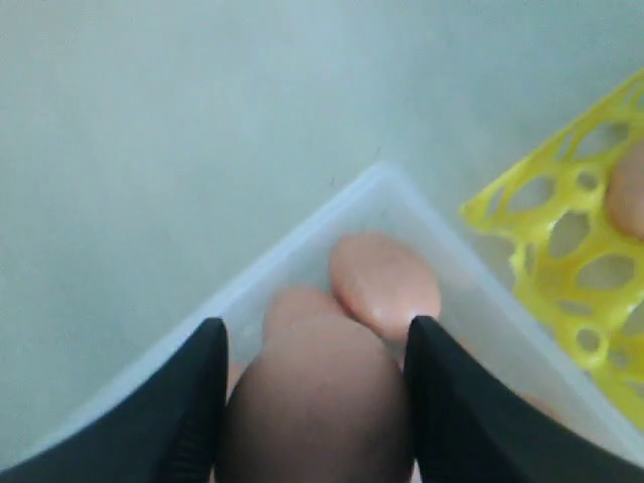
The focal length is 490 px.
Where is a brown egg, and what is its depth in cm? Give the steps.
Pixel: (318, 408)
Endpoints: (230, 399), (407, 399)
Size in the image = 407 - 230 = 177 px
Physical size ≈ 3.6 cm
Depth = focal length × physical size / size in the image = 490 × 3.6 / 177 = 10.0 cm
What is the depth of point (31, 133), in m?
0.299
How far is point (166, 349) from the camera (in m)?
0.259
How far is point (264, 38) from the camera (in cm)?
30.9
